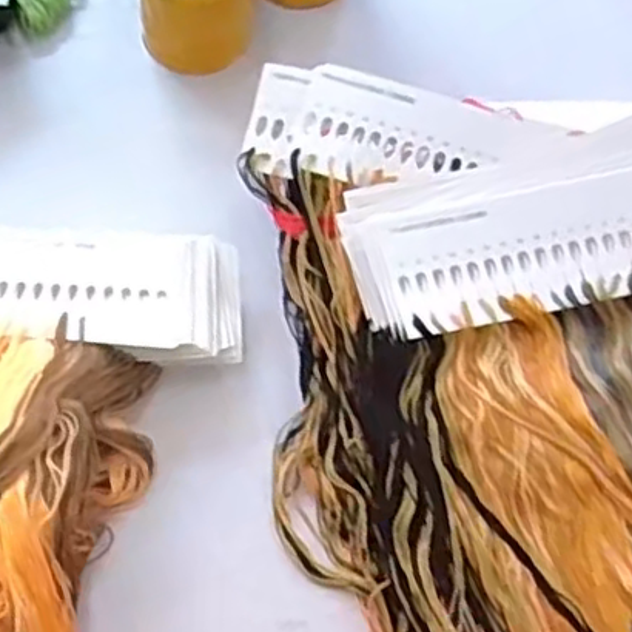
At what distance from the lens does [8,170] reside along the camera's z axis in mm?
635

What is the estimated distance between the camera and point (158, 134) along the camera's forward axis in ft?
2.169

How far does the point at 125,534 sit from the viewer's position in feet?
1.724

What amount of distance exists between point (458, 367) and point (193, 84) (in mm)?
304

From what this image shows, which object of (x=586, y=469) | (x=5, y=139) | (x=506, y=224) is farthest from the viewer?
(x=5, y=139)

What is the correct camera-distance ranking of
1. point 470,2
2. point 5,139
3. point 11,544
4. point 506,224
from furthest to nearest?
point 470,2 → point 5,139 → point 506,224 → point 11,544

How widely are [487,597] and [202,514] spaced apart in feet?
0.554

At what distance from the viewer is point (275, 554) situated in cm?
53.7

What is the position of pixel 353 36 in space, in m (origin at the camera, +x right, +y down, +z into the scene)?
(0.030, -0.224, 0.722)

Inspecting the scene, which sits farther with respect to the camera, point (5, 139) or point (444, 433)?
point (5, 139)

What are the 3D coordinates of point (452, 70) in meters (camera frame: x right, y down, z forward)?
(0.110, -0.201, 0.745)

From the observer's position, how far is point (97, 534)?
520 millimetres

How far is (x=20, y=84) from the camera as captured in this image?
66.2 centimetres

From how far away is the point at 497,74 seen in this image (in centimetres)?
75.6

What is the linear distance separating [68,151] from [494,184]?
12.00 inches

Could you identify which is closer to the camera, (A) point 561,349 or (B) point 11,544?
(B) point 11,544

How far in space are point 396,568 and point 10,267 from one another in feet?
0.964

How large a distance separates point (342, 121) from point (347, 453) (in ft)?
0.708

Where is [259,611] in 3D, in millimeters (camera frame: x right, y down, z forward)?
(-33, 172, 524)

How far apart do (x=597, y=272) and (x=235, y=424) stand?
9.54 inches

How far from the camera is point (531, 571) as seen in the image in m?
0.500

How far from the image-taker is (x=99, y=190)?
642mm
